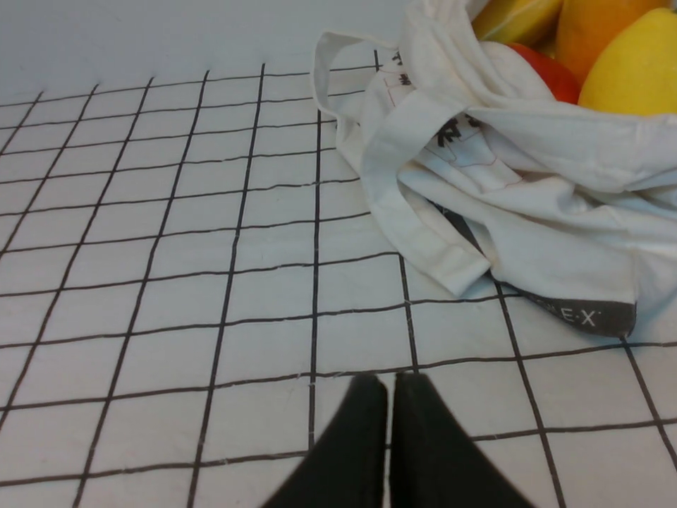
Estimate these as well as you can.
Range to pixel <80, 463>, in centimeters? 29.7
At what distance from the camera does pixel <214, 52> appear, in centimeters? 56.1
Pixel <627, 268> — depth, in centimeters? 31.0
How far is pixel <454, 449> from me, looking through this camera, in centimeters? 8.7
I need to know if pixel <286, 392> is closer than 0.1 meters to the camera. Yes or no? no
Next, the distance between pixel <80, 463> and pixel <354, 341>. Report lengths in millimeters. 139
